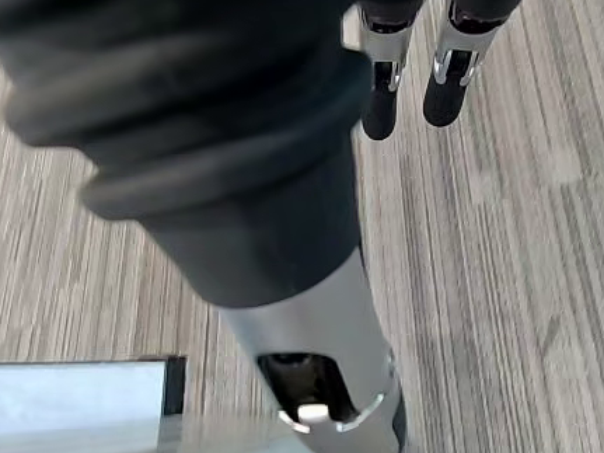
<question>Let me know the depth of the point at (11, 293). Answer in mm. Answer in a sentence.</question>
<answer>The distance from the camera to the point at (11, 293) is 1303 mm.</answer>
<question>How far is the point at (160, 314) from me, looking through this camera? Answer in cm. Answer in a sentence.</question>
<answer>In camera coordinates, the point at (160, 314) has a depth of 104.2 cm.</answer>
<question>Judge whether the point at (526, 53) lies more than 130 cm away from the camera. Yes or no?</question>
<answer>No.</answer>
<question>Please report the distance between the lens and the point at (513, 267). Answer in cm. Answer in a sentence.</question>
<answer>In this image, the depth of the point at (513, 267) is roughly 54.6 cm.</answer>
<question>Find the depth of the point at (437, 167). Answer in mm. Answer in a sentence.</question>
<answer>The point at (437, 167) appears at a camera distance of 652 mm.</answer>
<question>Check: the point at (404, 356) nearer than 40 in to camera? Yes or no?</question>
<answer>Yes.</answer>
